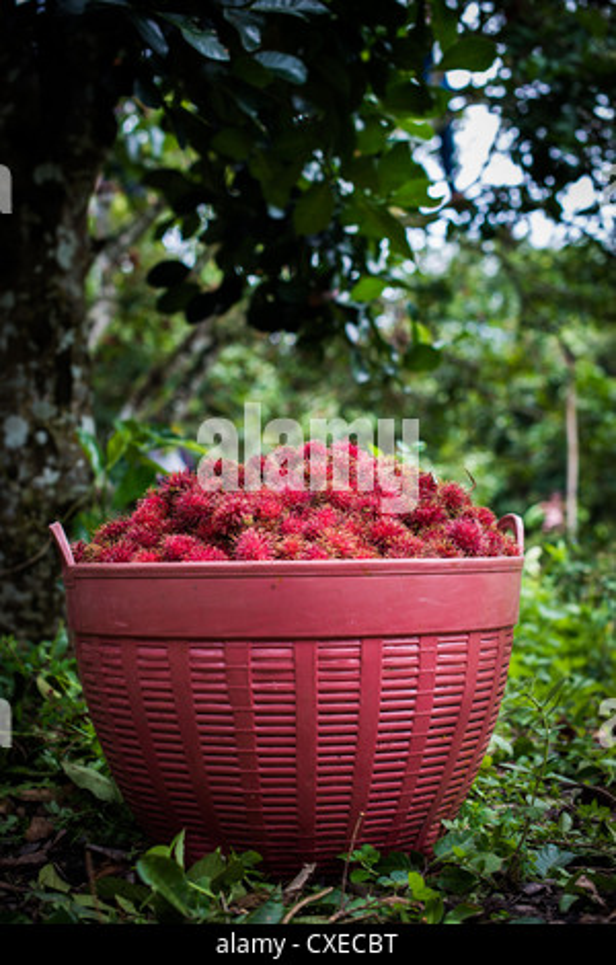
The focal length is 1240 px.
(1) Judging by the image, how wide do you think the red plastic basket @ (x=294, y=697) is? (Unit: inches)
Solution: ~18.2 in
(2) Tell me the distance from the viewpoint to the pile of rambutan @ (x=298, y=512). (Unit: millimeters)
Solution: ~1491 mm
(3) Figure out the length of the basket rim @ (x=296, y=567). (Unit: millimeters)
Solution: ~499 mm
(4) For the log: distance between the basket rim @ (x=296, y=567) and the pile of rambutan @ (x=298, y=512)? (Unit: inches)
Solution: ~6.6 in
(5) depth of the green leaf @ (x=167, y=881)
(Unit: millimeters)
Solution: ~1257 mm
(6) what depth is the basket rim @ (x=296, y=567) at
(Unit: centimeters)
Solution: ~133.3 cm
